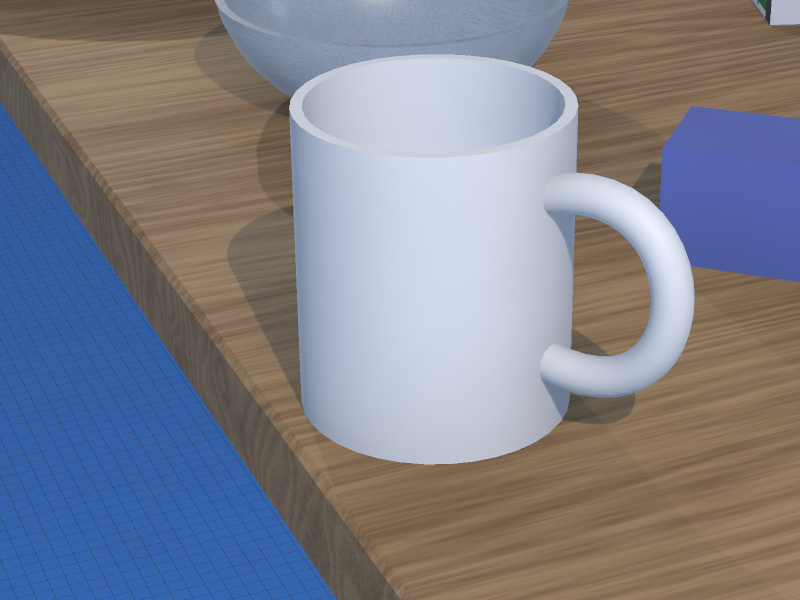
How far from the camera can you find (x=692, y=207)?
0.555 m

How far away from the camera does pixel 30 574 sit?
80.05 inches

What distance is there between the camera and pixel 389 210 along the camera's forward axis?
0.438 m

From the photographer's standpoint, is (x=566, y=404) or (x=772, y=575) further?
(x=566, y=404)

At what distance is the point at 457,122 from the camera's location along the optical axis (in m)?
0.496

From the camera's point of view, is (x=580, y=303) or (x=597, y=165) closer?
(x=580, y=303)

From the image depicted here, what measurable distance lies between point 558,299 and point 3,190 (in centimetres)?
257.1

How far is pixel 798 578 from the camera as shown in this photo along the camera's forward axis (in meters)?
0.422

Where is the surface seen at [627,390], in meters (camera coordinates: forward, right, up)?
(0.455, 0.054, -0.021)

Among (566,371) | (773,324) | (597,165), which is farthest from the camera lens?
(597,165)

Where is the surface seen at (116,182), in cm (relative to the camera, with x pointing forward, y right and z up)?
(62.4, -9.2, 3.8)

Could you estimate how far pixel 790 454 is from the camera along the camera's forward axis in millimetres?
468

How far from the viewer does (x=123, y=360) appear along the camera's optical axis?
2.455 metres

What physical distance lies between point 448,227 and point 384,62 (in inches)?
2.64

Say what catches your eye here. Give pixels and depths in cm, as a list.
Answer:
- mug (457, 258): 44.2 cm

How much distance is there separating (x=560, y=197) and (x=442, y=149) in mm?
64

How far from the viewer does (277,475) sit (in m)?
0.494

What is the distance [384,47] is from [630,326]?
5.59 inches
